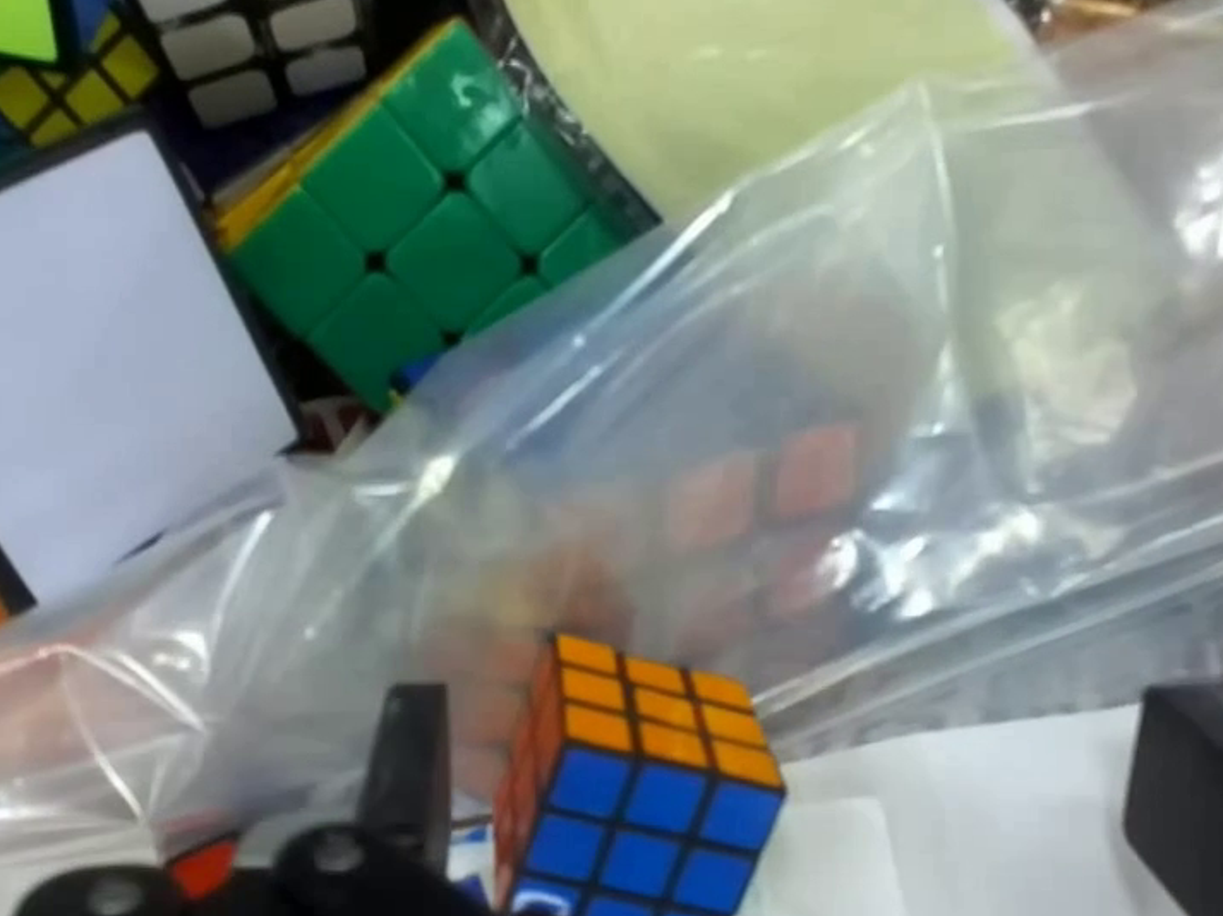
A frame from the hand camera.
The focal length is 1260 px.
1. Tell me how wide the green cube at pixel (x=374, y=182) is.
1.8 cm.
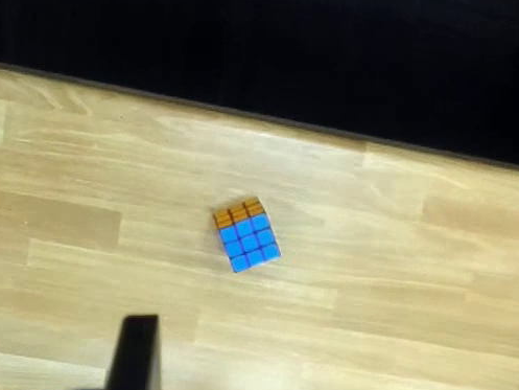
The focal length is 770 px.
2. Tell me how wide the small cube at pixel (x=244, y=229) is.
3.2 cm.
